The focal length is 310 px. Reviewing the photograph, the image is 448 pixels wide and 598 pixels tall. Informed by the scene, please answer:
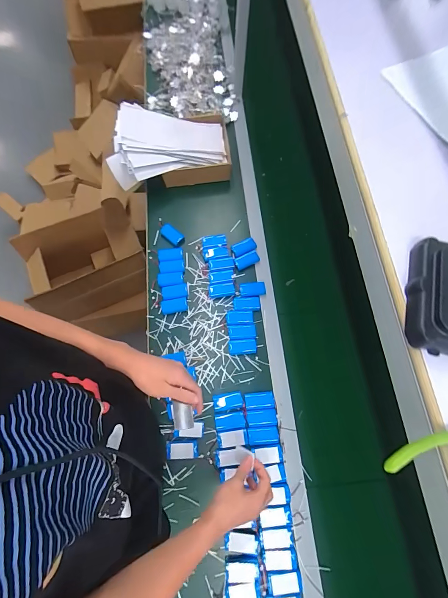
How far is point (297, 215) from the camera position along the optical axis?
0.893 metres

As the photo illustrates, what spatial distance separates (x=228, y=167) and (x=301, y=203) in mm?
237

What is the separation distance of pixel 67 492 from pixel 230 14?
1421 mm

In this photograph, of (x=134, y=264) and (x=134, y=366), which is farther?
(x=134, y=264)

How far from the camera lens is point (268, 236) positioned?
2.972 ft

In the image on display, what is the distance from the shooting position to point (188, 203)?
90.8cm

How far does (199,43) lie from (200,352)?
3.449 feet

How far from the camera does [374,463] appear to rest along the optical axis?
76.6 cm

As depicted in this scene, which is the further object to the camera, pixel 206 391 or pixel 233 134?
pixel 233 134

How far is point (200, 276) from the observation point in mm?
827

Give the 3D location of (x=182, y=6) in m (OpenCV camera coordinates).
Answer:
(-0.151, -1.051, 1.107)

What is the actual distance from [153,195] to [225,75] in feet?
1.640

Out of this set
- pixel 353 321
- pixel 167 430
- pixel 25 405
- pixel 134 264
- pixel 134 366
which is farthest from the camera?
pixel 134 264

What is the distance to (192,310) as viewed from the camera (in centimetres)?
80.0

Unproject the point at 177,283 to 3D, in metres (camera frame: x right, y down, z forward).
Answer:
(-0.123, -0.041, 0.811)

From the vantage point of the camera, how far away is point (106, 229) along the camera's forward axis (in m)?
1.116

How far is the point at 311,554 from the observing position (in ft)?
2.027

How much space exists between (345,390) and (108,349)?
25.53 inches

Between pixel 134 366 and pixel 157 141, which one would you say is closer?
pixel 134 366

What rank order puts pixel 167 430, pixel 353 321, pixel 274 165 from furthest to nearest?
pixel 274 165 > pixel 353 321 > pixel 167 430

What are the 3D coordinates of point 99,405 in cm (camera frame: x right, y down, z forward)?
(-16.4, 14.0, 39.9)

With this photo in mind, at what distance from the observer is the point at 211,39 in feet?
3.557

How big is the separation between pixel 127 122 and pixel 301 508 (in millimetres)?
1059
